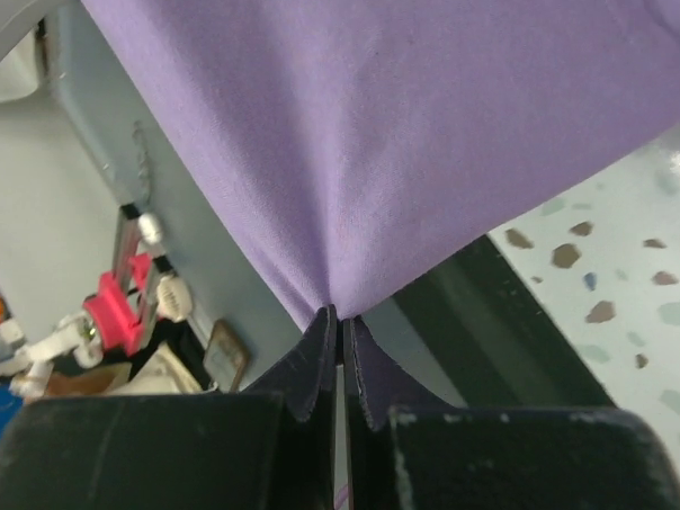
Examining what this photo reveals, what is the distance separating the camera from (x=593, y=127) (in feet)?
0.617

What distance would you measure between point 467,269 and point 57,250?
2.506 m

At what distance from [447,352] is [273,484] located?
34.5cm

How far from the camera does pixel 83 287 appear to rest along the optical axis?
228.6 centimetres

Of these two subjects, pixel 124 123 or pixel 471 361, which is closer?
pixel 471 361

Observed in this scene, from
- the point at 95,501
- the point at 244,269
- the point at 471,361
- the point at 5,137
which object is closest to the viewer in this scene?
the point at 95,501

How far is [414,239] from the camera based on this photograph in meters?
0.151

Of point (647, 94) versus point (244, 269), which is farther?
point (244, 269)

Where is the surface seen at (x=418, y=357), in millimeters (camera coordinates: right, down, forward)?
(69, 90, 389)

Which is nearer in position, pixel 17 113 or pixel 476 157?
pixel 476 157

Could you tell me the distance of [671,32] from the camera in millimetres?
186

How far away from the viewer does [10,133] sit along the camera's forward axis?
2.394 m

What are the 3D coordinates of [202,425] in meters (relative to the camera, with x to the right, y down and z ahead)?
(-0.010, 0.012, 0.032)

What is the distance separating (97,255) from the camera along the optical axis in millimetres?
2379

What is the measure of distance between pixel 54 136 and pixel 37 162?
204mm

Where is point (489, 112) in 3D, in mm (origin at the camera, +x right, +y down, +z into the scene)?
(63, -60, 184)

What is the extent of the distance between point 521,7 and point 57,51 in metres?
0.812

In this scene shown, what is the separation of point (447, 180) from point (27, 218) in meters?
2.674

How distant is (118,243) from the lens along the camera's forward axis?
32.19 inches

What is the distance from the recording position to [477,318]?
329mm

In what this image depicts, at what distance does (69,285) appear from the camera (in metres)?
2.253

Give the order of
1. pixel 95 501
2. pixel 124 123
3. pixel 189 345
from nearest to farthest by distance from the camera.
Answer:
pixel 95 501 < pixel 124 123 < pixel 189 345

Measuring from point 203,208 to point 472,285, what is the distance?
15.14 inches
